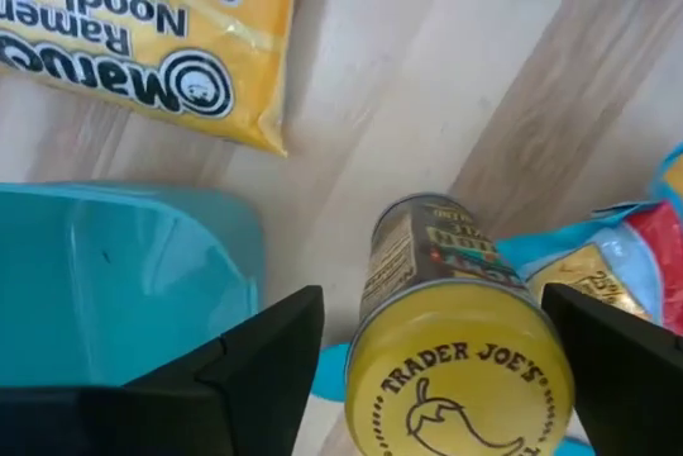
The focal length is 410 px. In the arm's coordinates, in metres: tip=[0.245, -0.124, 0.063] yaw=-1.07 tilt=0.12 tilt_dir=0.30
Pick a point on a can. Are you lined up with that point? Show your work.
Can: at (459, 381)
Going straight down, the gripper lands at: (440, 303)
Offset right in the picture ≈ 0.000 m
Offset up in the picture ≈ -0.001 m
Picture right, in the arm's axes = (cos(yaw), sin(yaw)) = (cos(-1.07), sin(-1.07)) = (0.480, -0.877)
Picture up, in the arm's axes = (-sin(yaw), cos(yaw)) = (0.877, 0.480)
Move = offset right × picture right + offset up × picture up = 0.000 × (0.480, -0.877) + (-0.001) × (0.877, 0.480) = (-0.001, 0.000) m
Goal = tip + move = (0.245, -0.124) + (-0.001, 0.000) = (0.244, -0.124) m
Length of the move = √((-0.001)² + 0.000²) = 0.001 m
Lined up (within 0.02 m)? 0.001 < 0.02, so yes
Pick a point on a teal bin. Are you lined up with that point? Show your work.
Teal bin: at (130, 264)
Going straight down, the gripper lands at: (440, 303)
Offset right in the picture ≈ -0.129 m
Offset up in the picture ≈ -0.011 m, ignoring height (the point only appears above the landing spot because of the viewpoint)
Picture right, in the arm's axes = (cos(yaw), sin(yaw)) = (cos(-1.07), sin(-1.07)) = (0.480, -0.877)
Picture up, in the arm's axes = (-sin(yaw), cos(yaw)) = (0.877, 0.480)
Move = offset right × picture right + offset up × picture up = -0.129 × (0.480, -0.877) + (-0.011) × (0.877, 0.480) = (-0.072, 0.108) m
Goal = tip + move = (0.245, -0.124) + (-0.072, 0.108) = (0.173, -0.016) m
Length of the move = √((-0.072)² + 0.108²) = 0.130 m
Lined up (within 0.02 m)? 0.130 ≥ 0.02, so no
